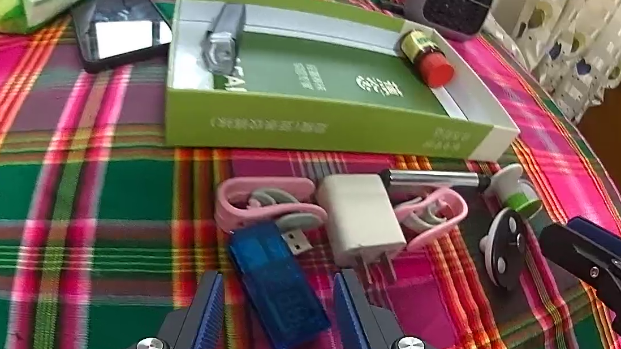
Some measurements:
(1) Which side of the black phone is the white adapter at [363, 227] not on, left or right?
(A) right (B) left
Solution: B
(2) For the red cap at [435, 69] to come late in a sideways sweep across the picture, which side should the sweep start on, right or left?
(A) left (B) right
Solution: A
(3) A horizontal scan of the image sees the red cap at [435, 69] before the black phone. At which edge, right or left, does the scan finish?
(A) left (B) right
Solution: A
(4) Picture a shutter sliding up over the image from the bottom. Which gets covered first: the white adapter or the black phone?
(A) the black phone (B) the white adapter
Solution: B
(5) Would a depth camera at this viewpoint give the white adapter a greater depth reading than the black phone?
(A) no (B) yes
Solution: A
